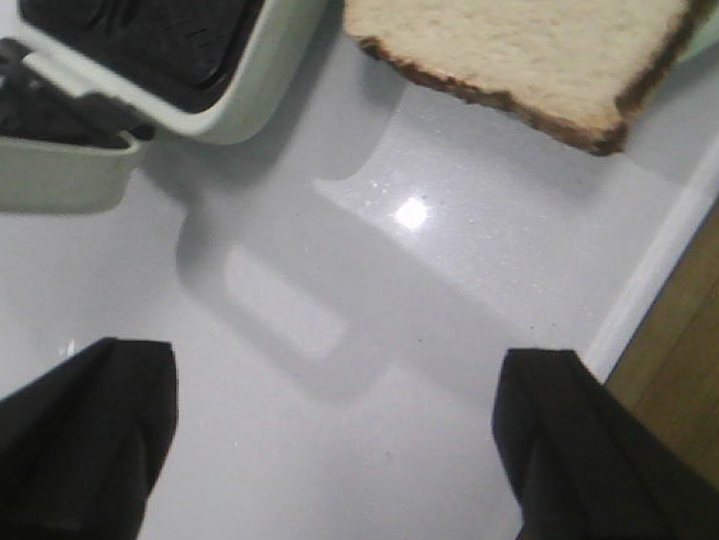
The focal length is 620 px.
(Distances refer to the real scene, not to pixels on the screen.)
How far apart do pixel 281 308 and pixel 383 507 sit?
106 mm

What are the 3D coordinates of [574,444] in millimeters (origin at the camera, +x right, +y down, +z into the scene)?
(29, 23, 86)

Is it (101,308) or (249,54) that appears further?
(101,308)

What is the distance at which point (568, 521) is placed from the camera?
0.078m

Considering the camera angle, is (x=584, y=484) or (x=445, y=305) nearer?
(x=584, y=484)

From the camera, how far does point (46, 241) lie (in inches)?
18.32

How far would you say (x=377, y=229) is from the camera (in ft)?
0.941

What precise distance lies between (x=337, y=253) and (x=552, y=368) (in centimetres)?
20.0

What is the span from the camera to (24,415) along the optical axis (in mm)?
79

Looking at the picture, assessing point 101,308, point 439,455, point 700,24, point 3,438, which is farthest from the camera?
point 101,308

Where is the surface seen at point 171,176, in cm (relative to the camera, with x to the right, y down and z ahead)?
(-11.5, -5.7, 38.0)

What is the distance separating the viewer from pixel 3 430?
7.6 cm

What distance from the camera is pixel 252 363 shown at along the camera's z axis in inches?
12.93

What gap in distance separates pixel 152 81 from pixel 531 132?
0.598 ft

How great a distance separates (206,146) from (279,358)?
13.4 centimetres

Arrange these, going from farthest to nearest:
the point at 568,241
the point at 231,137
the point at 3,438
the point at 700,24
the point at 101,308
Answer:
the point at 101,308
the point at 231,137
the point at 568,241
the point at 700,24
the point at 3,438

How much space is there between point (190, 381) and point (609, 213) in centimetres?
24.1

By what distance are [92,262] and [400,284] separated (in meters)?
0.250

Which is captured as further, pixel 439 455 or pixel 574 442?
pixel 439 455

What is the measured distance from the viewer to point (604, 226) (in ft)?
0.745

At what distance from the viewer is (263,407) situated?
0.321m

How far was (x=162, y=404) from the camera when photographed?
100mm

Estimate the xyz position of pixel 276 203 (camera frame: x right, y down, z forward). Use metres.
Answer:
(-0.044, -0.035, 0.327)
